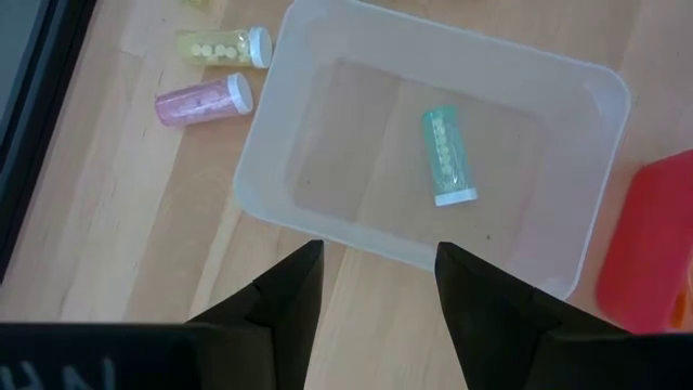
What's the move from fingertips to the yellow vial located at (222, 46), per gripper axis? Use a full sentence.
Seen from the gripper's frame, the fingertips reach the yellow vial located at (222, 46) by moving 3.9 inches left, 2.9 inches up and 6.7 inches forward.
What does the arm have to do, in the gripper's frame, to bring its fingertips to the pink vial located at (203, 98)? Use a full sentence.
Relative to the gripper's fingertips, the pink vial located at (203, 98) is positioned 4.4 inches left, 1.5 inches up and 6.0 inches forward.
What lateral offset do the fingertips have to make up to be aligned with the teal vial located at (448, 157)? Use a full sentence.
To be in line with the teal vial located at (448, 157), the fingertips should slide 2.1 inches right.
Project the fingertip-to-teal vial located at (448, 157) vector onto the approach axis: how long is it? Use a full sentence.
Counting only the direction the gripper points, the teal vial located at (448, 157) is ahead of the jaw tips by 4.9 inches.
